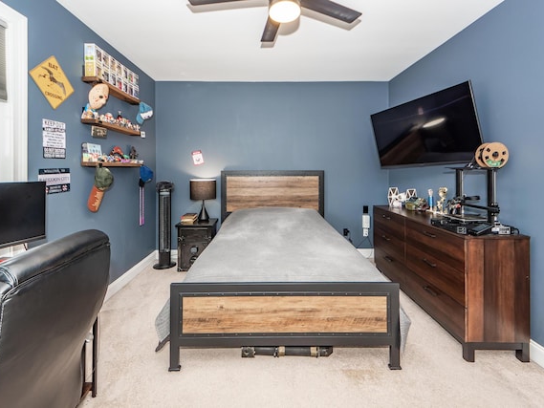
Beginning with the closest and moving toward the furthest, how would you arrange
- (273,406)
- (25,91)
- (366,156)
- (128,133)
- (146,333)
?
(273,406)
(25,91)
(146,333)
(128,133)
(366,156)

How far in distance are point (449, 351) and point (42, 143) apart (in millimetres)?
3362

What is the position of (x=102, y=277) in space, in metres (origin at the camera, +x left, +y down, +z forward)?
(0.58, 0.25, 1.01)

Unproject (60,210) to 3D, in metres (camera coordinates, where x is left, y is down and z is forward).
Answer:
(1.72, 0.05, 2.42)

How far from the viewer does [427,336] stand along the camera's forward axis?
2.44 m

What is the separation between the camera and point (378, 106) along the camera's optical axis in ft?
14.6

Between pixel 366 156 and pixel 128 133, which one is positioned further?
pixel 366 156

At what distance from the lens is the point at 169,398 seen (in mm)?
1717

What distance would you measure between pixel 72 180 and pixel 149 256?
1.94m

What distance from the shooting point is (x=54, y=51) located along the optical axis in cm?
229

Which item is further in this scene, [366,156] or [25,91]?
[366,156]

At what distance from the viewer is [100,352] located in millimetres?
2150

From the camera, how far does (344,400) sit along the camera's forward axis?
1.73 meters

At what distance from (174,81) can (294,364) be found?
3.97 meters

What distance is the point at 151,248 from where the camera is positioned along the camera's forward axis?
4.34 m

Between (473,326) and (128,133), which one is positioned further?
(128,133)

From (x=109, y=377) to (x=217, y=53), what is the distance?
10.4 feet

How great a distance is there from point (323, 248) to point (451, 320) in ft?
3.46

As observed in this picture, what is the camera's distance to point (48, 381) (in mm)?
903

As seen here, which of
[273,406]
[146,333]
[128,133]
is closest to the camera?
[273,406]

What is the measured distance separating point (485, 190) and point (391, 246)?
1.08 meters

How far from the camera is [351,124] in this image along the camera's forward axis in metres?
4.45

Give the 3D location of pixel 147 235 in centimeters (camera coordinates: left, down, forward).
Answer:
(174, 44, 419)
